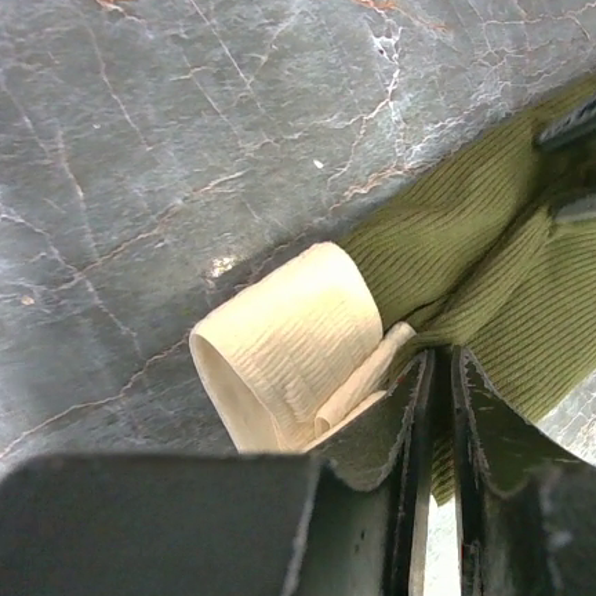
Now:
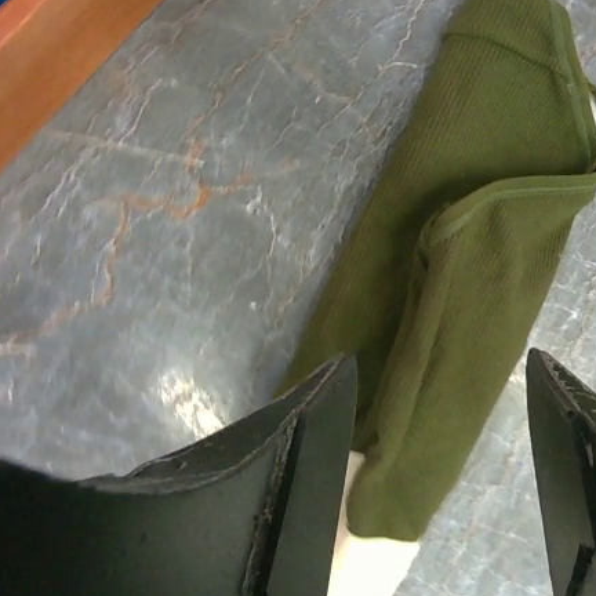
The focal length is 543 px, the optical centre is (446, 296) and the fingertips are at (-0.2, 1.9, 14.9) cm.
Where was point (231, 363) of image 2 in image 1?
[245, 225]
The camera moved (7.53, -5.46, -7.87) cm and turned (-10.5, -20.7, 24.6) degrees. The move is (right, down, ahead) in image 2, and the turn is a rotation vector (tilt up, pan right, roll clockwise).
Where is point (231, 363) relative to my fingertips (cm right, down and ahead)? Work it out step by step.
In image 1: (245, 225)
Lens distortion: small
Corrected for the turn = (245, 225) rotated by (10.5, 20.7, -24.6) degrees = (411, 178)
Parallax in y = 178 - 363 = -185 px
Pixels from centre = 178 - 296 = -118 px
Depth = (focal length * move down - pixels from centre * move ahead) / parallax = (543 * (-5.46) - (-118) * (-7.87)) / (-185) = (-2964.78 - 928.66) / (-185) = -3893.44 / (-185) = 21.0 cm
Right of the camera = (x - centre x) * depth / focal length = (231 - 446) * 21.0 / 543 = -8.3 cm
Down from the camera = (y - centre y) * depth / focal length = (363 - 296) * 21.0 / 543 = 2.6 cm
From the fingertips = (right, down, depth) - fingertips = (-8.3, 2.6, 21.0) - (-0.2, 1.9, 14.9) = (-8.1, 0.7, 6.1) cm
Between the fingers? no
